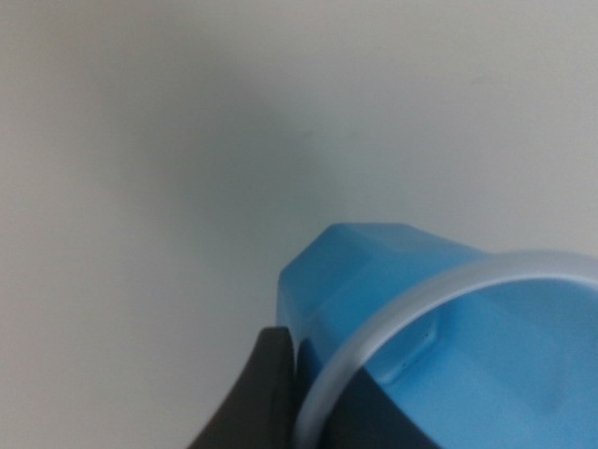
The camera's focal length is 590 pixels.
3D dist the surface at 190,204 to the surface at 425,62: 8.5cm.
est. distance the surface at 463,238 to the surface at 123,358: 11.6cm.
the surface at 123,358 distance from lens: 18.9cm.
